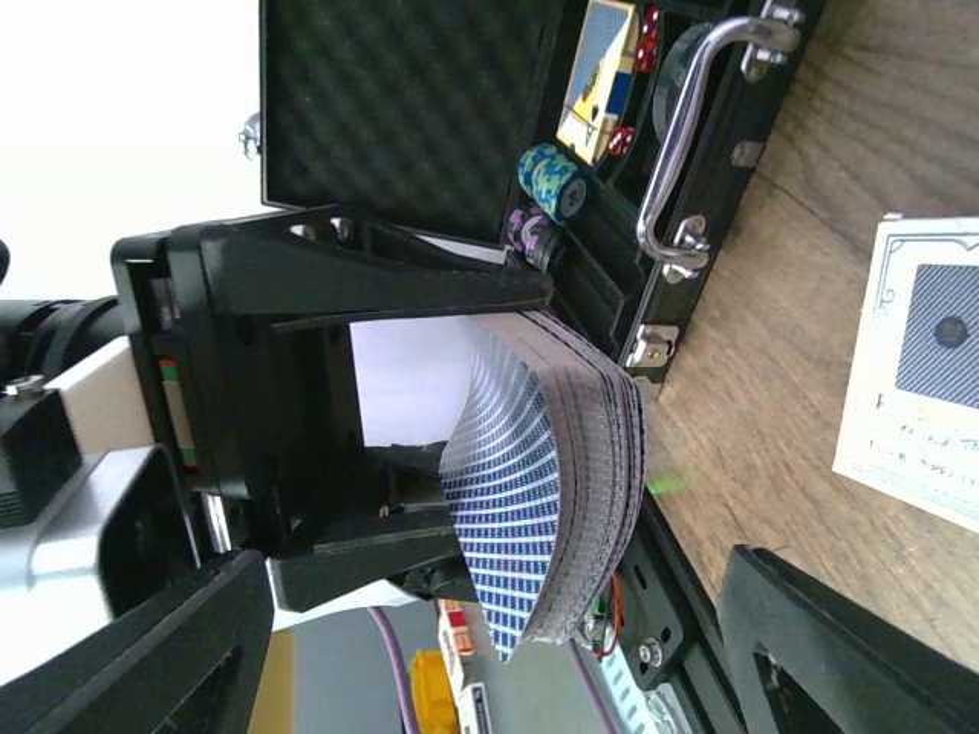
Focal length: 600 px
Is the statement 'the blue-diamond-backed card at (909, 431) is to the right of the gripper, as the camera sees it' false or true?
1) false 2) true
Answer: 2
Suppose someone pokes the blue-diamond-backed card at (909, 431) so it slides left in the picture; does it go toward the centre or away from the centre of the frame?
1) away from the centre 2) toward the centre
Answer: 2
